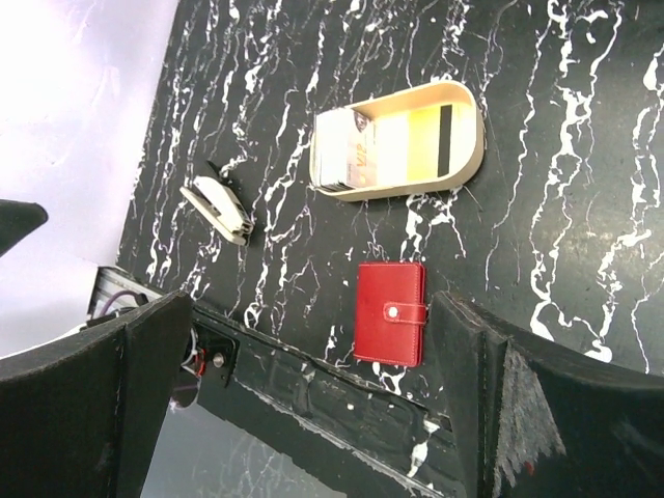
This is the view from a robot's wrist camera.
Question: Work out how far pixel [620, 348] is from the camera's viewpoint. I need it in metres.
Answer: About 0.33 m.

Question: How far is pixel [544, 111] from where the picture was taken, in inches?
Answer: 15 in or so.

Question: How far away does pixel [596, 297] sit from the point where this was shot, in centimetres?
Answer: Close to 34 cm.

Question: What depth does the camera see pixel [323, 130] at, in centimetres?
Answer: Pixel [323, 130] sits about 45 cm away.

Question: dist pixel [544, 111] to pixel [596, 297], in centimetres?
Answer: I get 18 cm.

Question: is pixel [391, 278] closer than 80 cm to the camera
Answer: Yes.

